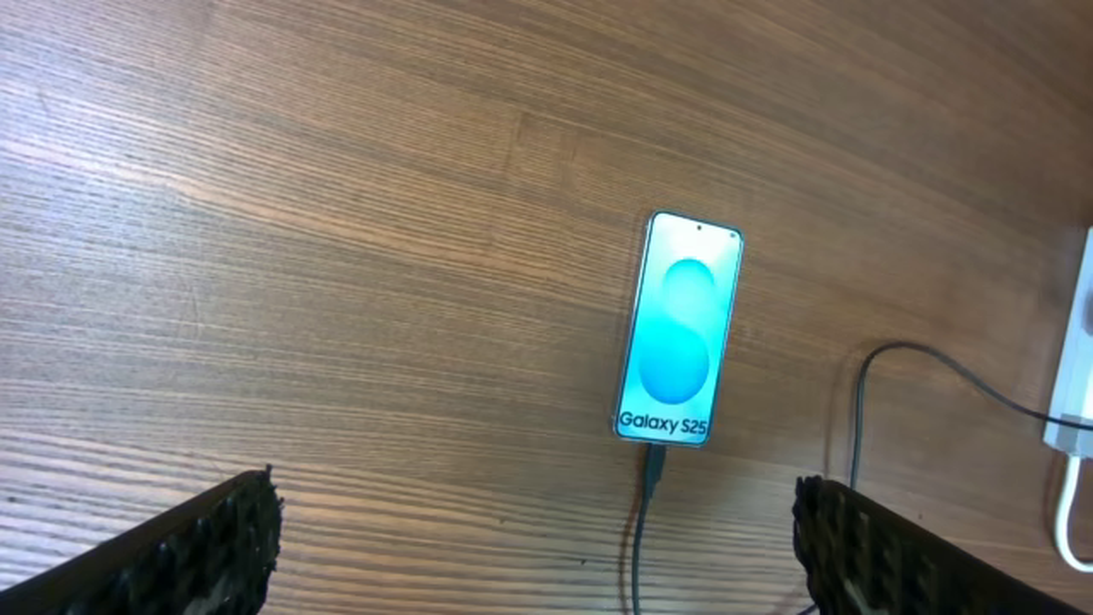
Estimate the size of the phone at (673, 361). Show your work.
Actual span ≈ 14.4 cm
Edge pixels: (659, 442), (698, 221)
Span in pixels = sqrt((698 - 659)^2 + (442 - 221)^2) = 224 px
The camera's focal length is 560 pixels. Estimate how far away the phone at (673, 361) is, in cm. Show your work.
Depth = focal length * actual span / span in pixels = 560 * 14.4 / 224 = 36.0 cm
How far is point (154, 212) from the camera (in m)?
0.271
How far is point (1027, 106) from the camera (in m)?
0.466
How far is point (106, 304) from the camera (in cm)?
26.6
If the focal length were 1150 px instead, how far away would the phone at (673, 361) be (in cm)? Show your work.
Depth = focal length * actual span / span in pixels = 1150 * 14.4 / 224 = 73.9 cm
